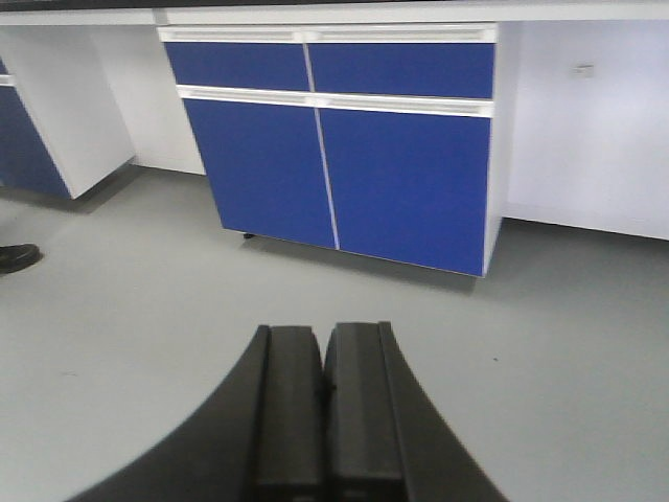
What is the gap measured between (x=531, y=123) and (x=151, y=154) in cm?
138.7

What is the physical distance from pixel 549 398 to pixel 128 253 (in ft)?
4.185

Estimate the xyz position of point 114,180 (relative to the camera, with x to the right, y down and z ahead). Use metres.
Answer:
(-0.852, -0.199, 2.070)

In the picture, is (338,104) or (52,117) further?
(52,117)

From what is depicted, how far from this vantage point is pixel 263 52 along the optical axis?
112.4 cm

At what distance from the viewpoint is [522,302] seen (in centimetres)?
126.8

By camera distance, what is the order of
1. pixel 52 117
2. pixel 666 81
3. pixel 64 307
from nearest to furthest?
pixel 666 81 < pixel 64 307 < pixel 52 117

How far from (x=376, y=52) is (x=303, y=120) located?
0.819 ft

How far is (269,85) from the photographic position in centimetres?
117.1

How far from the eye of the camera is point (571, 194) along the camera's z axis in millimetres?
1381

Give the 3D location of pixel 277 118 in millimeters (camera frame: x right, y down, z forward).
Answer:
(-114, -264, 1216)

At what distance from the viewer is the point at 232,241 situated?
1.636 meters

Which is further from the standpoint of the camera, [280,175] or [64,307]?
[64,307]

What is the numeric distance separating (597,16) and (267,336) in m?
0.915

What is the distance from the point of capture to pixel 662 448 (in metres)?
0.934

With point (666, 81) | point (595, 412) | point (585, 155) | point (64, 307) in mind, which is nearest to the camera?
point (595, 412)

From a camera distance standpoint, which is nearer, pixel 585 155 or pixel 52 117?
pixel 585 155

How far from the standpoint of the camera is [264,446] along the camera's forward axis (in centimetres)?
8.5

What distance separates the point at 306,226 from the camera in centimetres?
139.4

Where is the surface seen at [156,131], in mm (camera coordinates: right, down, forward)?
(-629, -367, 1906)

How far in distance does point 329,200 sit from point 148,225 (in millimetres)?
781

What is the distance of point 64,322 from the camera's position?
141.7 cm

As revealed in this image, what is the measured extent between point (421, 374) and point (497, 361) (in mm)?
169
